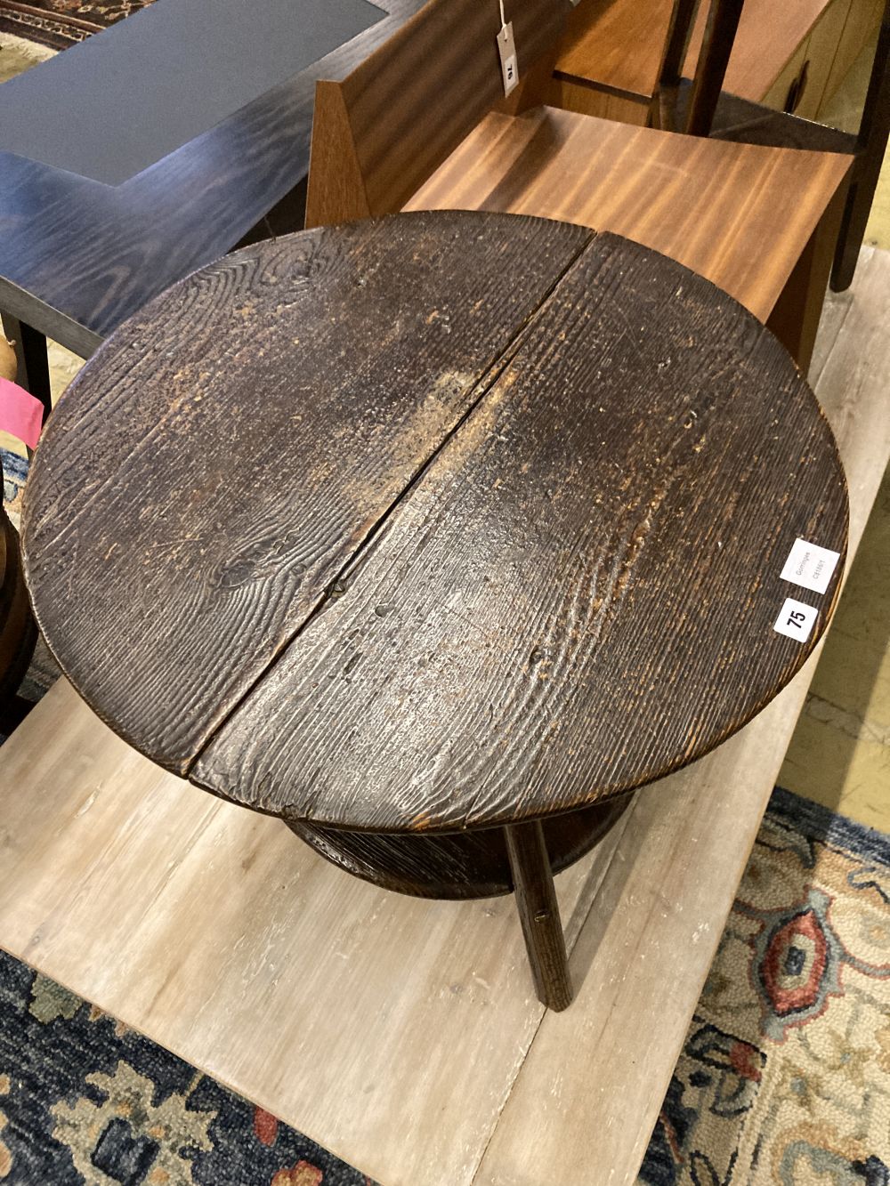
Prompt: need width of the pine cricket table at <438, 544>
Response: About 0.59 m, judging by the image.

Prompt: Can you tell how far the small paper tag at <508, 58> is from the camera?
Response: It's about 1.44 m away.

